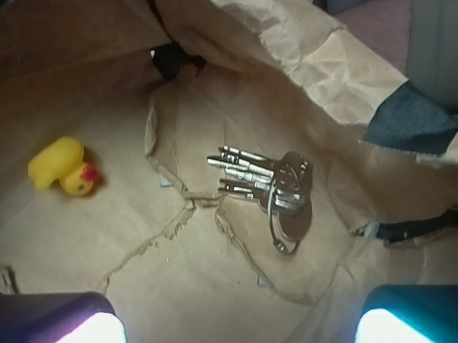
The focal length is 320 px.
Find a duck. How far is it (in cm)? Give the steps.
Pixel: (60, 161)
Endpoints: (47, 146), (75, 195)
Span in pixels = √((75 − 47)² + (195 − 146)²) = 56 px
Physical span ≈ 2.8 cm
Depth = focal length × physical span / span in pixels = 320 × 2.8 / 56 = 16.0 cm
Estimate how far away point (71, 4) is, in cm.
10.7
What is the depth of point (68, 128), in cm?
17.8
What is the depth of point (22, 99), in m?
0.154
